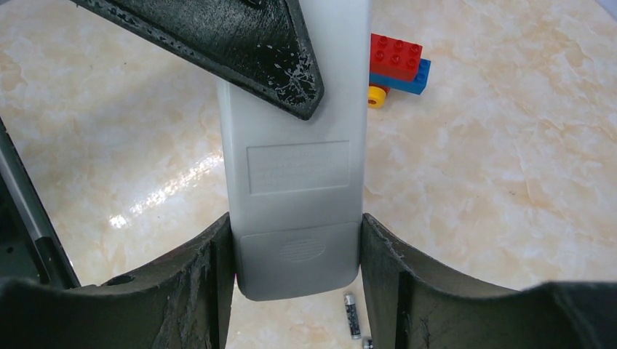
Input: Can you tell if the spot at pixel (x=480, y=203) is closer to the camera than the spot at pixel (x=427, y=293)? Write 1 for yes and 0 for no.
Output: 0
Input: Can you tell if the spot at pixel (x=169, y=297) is closer to the camera than the spot at pixel (x=519, y=202)? Write 1 for yes and 0 for no.
Output: 1
Input: Would the spot at pixel (x=506, y=118) be more than 600 mm from the camera in this shot? Write 1 for yes and 0 for no.
Output: 0
Input: Between the spot at pixel (x=480, y=203) and the spot at pixel (x=186, y=146), what's the distance? (Unit: millimeters) Leave out the unit.
Output: 333
Input: Please give distance of the spot at pixel (x=427, y=293) from the spot at pixel (x=506, y=118). (Unit: millimeters) Leave out the unit.
Output: 377
Input: How far does the spot at pixel (x=88, y=83) lie from the point of view of this shot? (Unit: millimeters) Leave out the unit.
Output: 374
Input: What's the distance to the spot at pixel (x=186, y=146) from the camera position? (Unit: millimeters) Leave out the unit.
Output: 356
